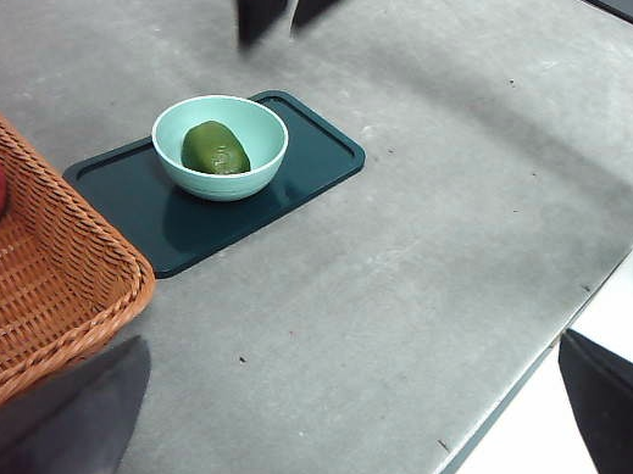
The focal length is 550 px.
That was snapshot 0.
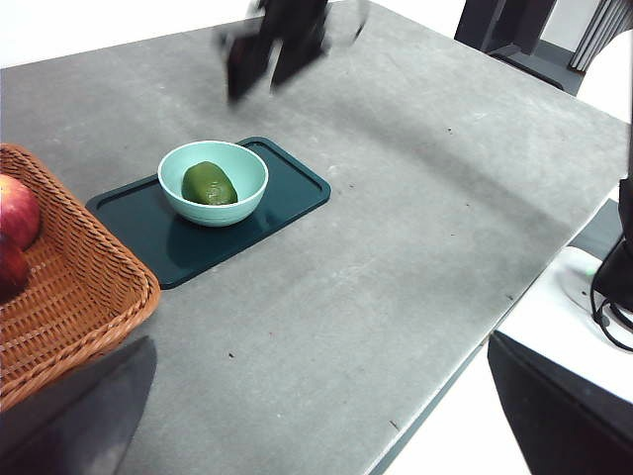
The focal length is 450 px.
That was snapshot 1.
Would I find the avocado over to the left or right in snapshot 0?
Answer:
Left.
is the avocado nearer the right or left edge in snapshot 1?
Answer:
Left.
